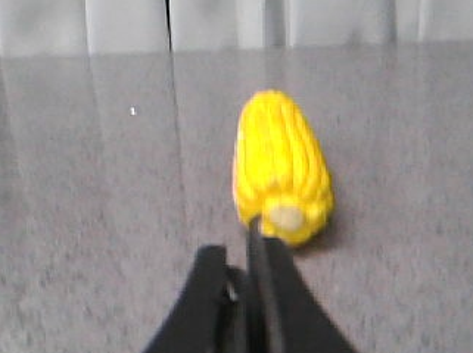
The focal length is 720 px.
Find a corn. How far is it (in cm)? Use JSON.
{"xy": [282, 183], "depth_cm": 35.8}
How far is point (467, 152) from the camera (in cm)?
48.5
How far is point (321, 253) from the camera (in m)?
0.37
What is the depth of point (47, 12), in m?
0.79
